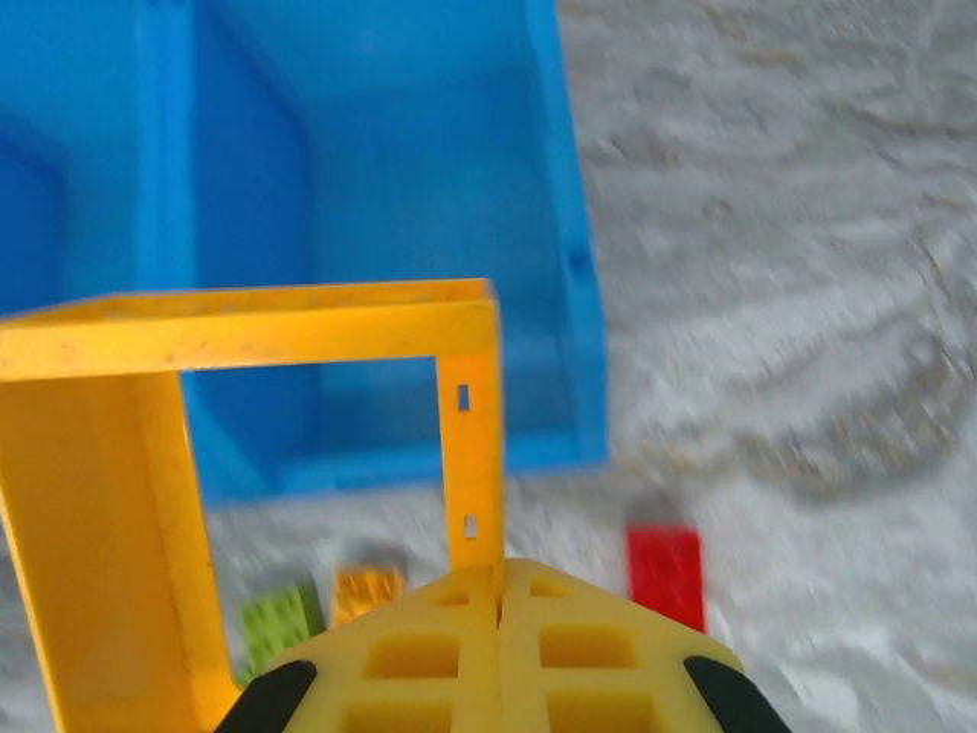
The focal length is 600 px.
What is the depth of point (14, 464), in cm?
7.3
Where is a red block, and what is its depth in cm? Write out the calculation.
Position in the image: (663, 553)
Opposite edges: (630, 582), (700, 575)
Size in the image = √((700 − 630)² + (582 − 575)²) = 70 px
Physical size ≈ 3.0 cm
Distance from the camera = focal length × physical size / size in the image = 600 × 3.0 / 70 = 25.7 cm
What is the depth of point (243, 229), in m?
0.250
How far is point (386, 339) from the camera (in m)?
0.068
